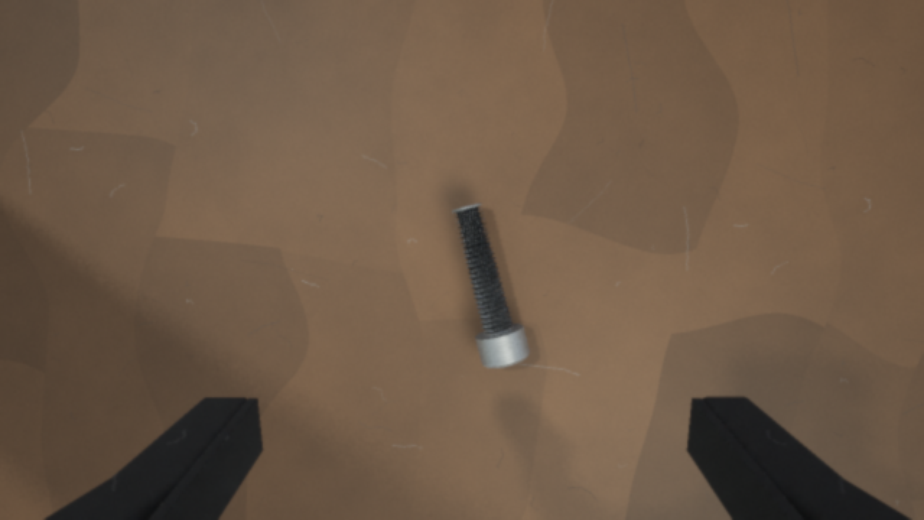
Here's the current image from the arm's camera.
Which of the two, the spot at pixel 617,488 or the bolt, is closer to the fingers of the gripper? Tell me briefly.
That would be the bolt.
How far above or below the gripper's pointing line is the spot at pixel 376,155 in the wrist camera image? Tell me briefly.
Shift 39 mm up to line up.
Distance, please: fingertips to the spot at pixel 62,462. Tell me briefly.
The fingertips are 219 mm from the spot at pixel 62,462.
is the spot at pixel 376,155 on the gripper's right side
no
